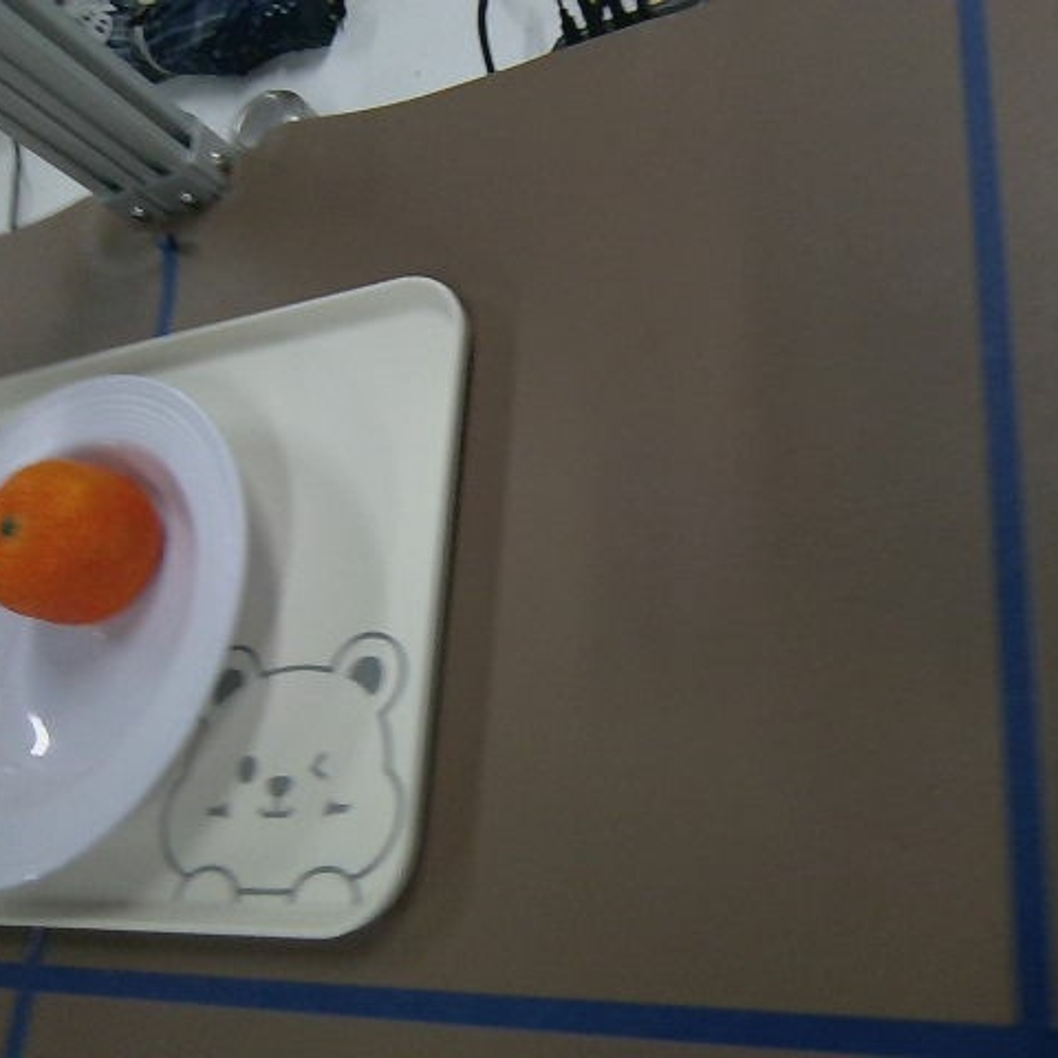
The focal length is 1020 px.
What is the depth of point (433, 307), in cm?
44.1
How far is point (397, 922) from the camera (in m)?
0.362
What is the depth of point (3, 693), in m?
0.473
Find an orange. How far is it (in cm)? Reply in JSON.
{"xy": [69, 534], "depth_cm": 41.8}
